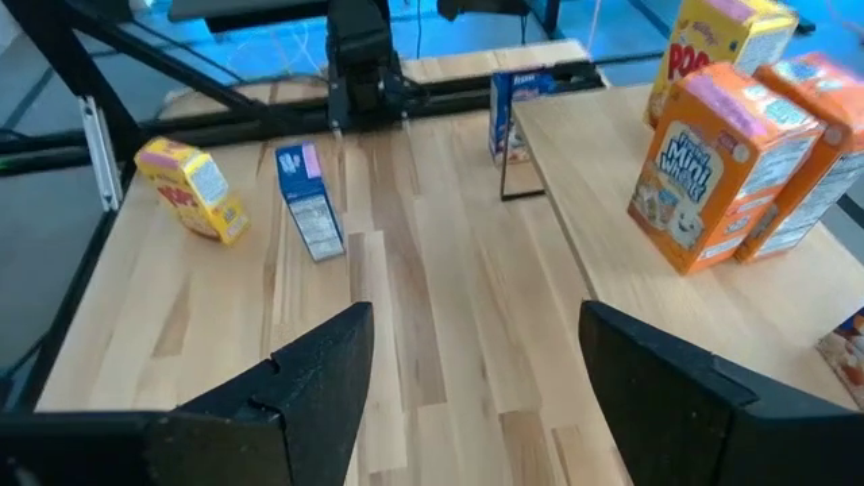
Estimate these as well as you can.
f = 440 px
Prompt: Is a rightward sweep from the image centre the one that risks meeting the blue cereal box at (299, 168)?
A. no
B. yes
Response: A

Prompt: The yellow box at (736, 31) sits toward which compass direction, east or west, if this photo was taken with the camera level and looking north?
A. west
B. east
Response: B

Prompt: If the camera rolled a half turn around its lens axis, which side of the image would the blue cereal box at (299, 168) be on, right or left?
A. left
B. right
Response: B

